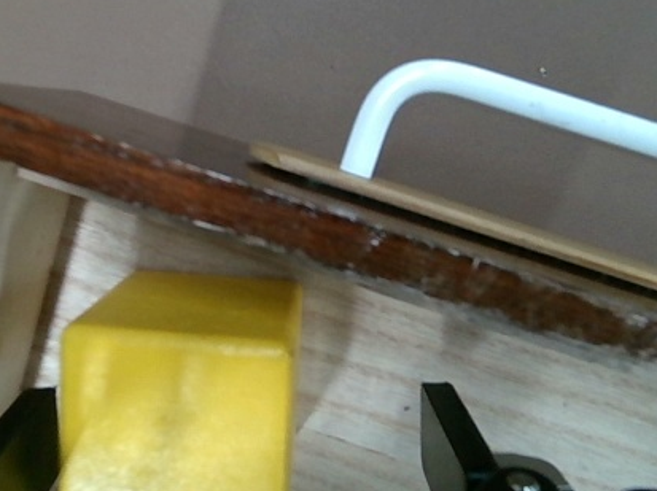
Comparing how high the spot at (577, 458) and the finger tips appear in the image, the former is lower.
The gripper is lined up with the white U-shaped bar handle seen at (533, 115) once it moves 2.6 inches to the right and 3.0 inches up.
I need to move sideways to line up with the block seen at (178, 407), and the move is 0.4 inches to the left.
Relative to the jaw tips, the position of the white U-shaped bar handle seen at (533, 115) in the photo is higher.
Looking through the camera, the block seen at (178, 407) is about 5.1 inches away.
